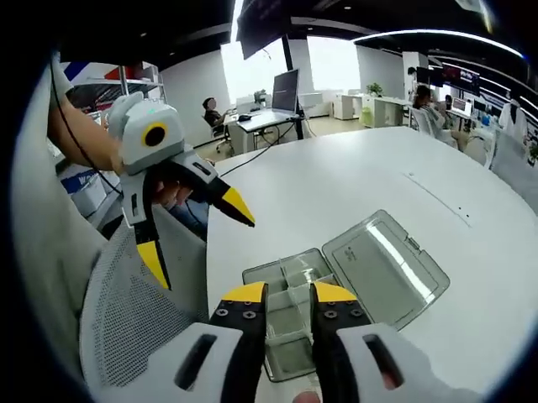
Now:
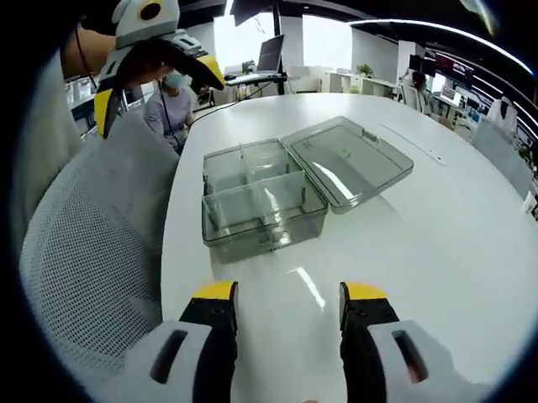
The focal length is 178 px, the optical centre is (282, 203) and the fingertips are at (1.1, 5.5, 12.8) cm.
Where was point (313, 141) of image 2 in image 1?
[355, 247]
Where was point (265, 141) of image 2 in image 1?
[305, 251]
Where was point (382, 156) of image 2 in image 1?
[421, 271]
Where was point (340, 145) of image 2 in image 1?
[384, 251]
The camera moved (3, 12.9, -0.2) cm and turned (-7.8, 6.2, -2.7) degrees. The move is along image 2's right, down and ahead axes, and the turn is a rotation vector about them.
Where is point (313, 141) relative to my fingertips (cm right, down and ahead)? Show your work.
In image 1: (355, 247)
Lens distortion: too large to triangulate
Estimated depth ≈ 25.8 cm
Right of the camera ≈ 4.8 cm
Down from the camera ≈ -9.6 cm
From the fingertips = (right, down, depth) − fingertips = (4.8, -9.6, 25.8) − (1.1, 5.5, 12.8) = (3.7, -15.1, 13.0) cm
Would closing now pinch that exact spot? no
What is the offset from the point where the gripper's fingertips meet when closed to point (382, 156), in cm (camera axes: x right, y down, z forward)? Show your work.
In image 1: (421, 271)
Lens distortion: too large to triangulate
Estimated depth ≈ 19.1 cm
Right of the camera ≈ 12.5 cm
Down from the camera ≈ -5.9 cm
From the fingertips = (right, down, depth) − fingertips = (12.5, -5.9, 19.1) − (1.1, 5.5, 12.8) = (11.4, -11.4, 6.3) cm
Would closing now pinch that exact spot? no
